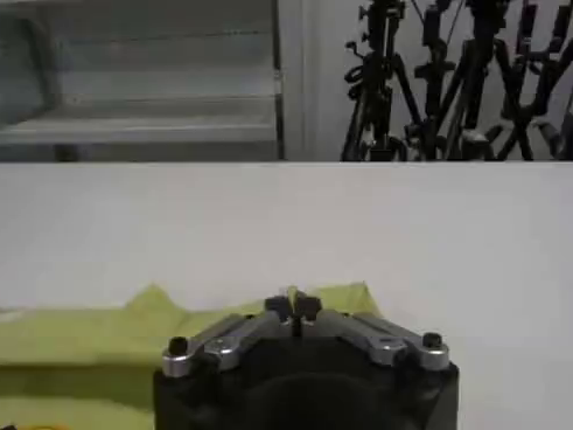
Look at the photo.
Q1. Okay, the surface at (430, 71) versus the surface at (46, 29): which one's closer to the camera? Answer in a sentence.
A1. The surface at (430, 71) is in front.

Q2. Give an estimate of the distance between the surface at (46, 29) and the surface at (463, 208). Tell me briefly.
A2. Roughly 1.5 metres.

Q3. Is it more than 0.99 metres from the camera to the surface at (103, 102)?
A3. Yes

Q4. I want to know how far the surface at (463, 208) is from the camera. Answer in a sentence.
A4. It's roughly 0.4 metres from the lens.

